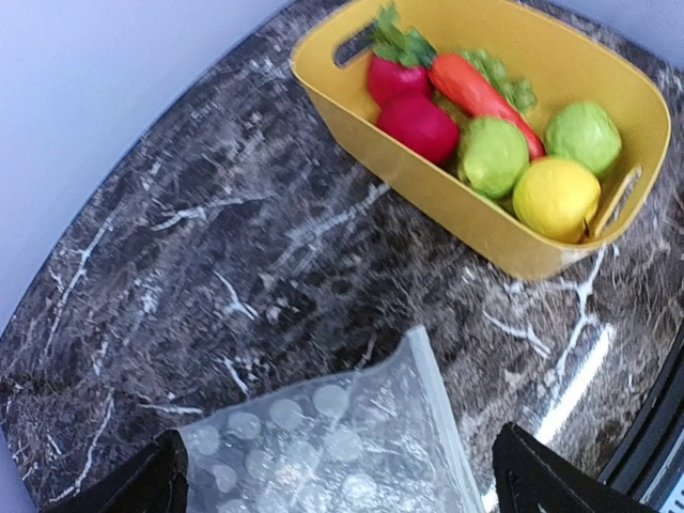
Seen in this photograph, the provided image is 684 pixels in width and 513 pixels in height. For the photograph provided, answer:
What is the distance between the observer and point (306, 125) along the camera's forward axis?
0.415m

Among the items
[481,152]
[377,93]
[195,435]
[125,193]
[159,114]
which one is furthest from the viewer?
[159,114]

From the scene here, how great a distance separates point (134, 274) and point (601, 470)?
534 mm

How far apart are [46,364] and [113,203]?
10.17 inches

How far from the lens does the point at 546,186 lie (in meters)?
0.246

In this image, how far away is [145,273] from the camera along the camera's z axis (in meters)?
0.401

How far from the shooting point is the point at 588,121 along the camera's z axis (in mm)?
246

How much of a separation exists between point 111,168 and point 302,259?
1.288 ft

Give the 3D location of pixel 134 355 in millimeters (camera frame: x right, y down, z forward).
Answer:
(-227, 111, 366)

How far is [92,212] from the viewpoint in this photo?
47.0cm

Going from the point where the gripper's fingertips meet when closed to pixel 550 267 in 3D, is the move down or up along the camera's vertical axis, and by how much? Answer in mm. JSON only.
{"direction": "up", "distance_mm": 47}

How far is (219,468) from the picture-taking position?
29.8cm

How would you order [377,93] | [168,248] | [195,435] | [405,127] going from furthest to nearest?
[168,248]
[377,93]
[195,435]
[405,127]

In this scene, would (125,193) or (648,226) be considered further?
(125,193)

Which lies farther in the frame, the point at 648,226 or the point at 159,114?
the point at 159,114

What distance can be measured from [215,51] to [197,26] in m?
0.060

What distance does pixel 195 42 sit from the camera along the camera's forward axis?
19.26 inches

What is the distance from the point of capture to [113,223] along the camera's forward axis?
1.464ft

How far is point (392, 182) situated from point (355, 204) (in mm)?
52

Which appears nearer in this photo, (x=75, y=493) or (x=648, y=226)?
(x=648, y=226)

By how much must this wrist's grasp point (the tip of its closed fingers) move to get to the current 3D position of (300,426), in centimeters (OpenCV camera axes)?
(-3.1, 9.4, 20.6)

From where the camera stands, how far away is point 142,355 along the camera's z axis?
0.364m

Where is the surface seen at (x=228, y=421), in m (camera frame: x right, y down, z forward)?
(-0.097, 0.152, 0.309)

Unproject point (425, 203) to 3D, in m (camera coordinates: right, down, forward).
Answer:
(0.078, -0.046, 0.301)

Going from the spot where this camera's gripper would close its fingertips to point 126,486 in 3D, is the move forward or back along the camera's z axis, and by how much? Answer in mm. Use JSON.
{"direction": "back", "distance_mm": 36}

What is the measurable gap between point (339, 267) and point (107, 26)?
46.2 cm

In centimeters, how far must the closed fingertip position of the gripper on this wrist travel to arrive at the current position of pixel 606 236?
19.9
